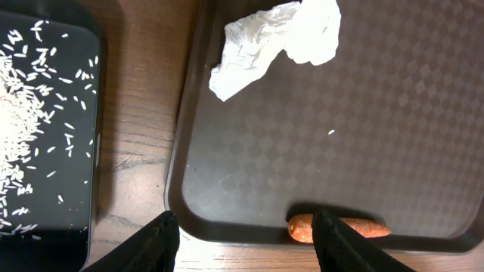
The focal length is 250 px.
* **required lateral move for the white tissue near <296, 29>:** right
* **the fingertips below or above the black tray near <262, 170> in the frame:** below
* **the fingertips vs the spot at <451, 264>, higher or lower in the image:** higher
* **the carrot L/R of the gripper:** right
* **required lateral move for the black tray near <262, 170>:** right
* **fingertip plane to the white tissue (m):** 0.124
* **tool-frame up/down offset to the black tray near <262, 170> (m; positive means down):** 0.059
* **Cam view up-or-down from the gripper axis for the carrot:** down
